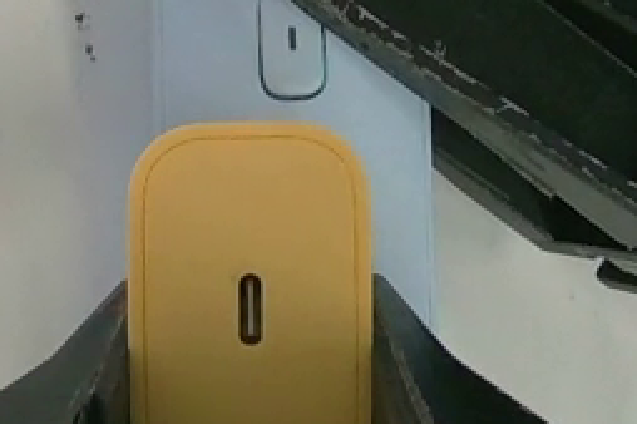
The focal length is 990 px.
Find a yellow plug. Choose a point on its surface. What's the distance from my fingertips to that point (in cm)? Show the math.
Where the fingertips would meet: at (254, 302), depth ≈ 14.9 cm
Yellow plug: at (247, 214), depth ≈ 11.6 cm
Forward = object depth − fingertip depth = 11.6 − 14.9 = -3.3 cm
Right of the fingertips ≈ 0.0 cm
Down from the fingertips ≈ -1.4 cm
Distance = √(forward² + right² + down²) = √((-3.3)² + 0.0² + (-1.4)²) = 3.6 cm
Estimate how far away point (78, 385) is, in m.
0.100
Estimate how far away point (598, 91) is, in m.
0.150
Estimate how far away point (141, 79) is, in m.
0.179
